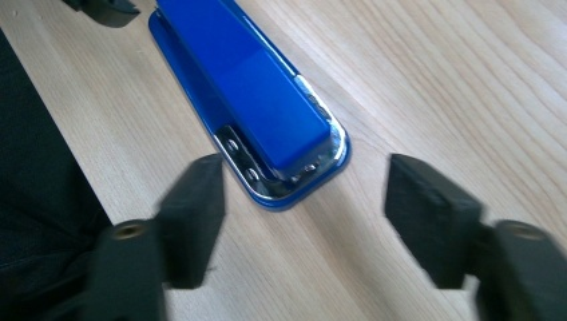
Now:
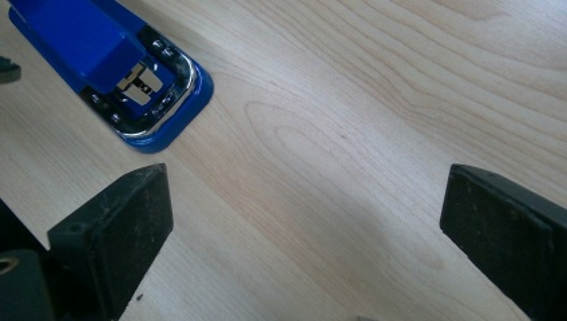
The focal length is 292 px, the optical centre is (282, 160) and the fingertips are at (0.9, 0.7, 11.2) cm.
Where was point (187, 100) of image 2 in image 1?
[328, 170]
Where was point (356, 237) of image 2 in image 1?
out of view
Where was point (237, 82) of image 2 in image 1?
[377, 155]
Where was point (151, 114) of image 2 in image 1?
[290, 180]
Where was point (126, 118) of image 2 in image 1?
[262, 177]
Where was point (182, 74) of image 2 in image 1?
[333, 144]
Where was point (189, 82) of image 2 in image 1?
[337, 153]
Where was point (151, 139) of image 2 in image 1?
[278, 203]
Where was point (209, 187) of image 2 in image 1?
[328, 265]
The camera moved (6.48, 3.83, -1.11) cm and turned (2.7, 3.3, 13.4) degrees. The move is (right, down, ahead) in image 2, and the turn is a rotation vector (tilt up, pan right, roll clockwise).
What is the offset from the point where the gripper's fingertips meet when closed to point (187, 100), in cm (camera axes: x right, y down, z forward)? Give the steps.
Match in image 1: (328, 170)
Lens distortion: small
Corrected for the turn = (328, 170) rotated by (-2.7, -3.3, -13.4) degrees = (314, 175)
Parallax in x = 314 - 187 = 127 px
Pixels from centre = 314 - 282 = 32 px
Depth = (focal length * move right - pixels from centre * move ahead) / parallax = (292 * 6.48 - 32 * (-1.11)) / 127 = (1892.16 - (-35.52)) / 127 = 1927.68 / 127 = 15.2 cm
Right of the camera = (x - centre x) * depth / focal length = (187 - 282) * 15.2 / 292 = -4.9 cm
Down from the camera = (y - centre y) * depth / focal length = (100 - 160) * 15.2 / 292 = -3.1 cm
Offset = (right, down, depth) - fingertips = (-4.9, -3.1, 15.2) - (0.9, 0.7, 11.2) = (-5.8, -3.8, 4.0) cm
Would the fingertips close on that exact spot? no
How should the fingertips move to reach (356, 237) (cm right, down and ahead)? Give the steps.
Match in image 1: out of view, so can't triangulate
Depth ≈ 14.0 cm
Right of the camera = (x - centre x) * depth / focal length = (356 - 282) * 14.0 / 292 = 3.5 cm
Down from the camera = (y - centre y) * depth / focal length = (237 - 160) * 14.0 / 292 = 3.7 cm
Offset = (right, down, depth) - fingertips = (3.5, 3.7, 14.0) - (0.9, 0.7, 11.2) = (2.6, 3.0, 2.8) cm
Would the fingertips close on that exact spot? no
